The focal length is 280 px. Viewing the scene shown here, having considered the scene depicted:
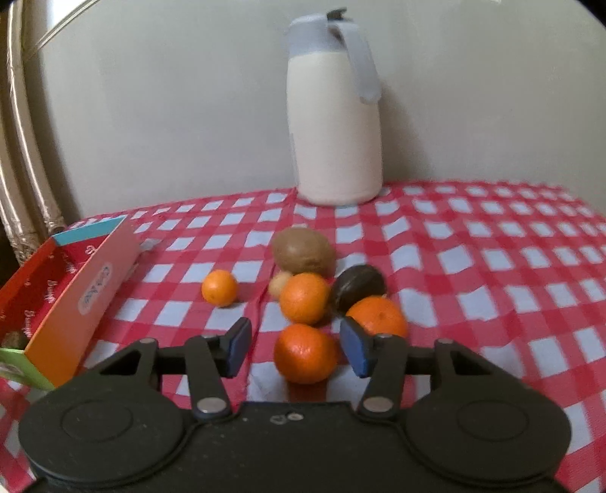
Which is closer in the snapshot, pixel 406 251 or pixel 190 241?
pixel 406 251

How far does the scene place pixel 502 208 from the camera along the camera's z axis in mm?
316

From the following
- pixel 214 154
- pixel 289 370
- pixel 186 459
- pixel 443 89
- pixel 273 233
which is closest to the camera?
pixel 186 459

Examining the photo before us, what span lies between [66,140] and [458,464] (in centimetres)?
82.1

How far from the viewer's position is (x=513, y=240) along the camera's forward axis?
251 mm

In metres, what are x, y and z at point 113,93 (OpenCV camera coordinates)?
(-0.379, -0.341, 0.422)

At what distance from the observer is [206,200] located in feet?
1.55

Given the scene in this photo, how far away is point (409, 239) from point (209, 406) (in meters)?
0.26

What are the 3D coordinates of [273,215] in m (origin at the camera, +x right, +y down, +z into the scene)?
(-0.030, -0.055, 0.374)

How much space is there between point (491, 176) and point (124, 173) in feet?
2.48

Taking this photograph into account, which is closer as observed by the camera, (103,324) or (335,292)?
(335,292)

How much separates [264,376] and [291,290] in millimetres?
62

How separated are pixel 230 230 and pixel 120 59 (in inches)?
17.83

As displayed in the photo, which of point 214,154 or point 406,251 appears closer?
point 406,251

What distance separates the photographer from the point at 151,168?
511 mm

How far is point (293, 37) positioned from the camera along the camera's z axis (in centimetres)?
27.4

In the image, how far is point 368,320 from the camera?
159mm

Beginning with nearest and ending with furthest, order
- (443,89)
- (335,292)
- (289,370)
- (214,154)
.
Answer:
(289,370)
(335,292)
(443,89)
(214,154)

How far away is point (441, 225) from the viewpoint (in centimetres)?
29.6

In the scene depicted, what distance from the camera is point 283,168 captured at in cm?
48.4

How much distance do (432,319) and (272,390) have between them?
125mm

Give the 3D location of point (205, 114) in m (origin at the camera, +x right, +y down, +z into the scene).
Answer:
(-0.163, -0.256, 0.444)

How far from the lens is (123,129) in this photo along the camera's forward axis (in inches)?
18.37
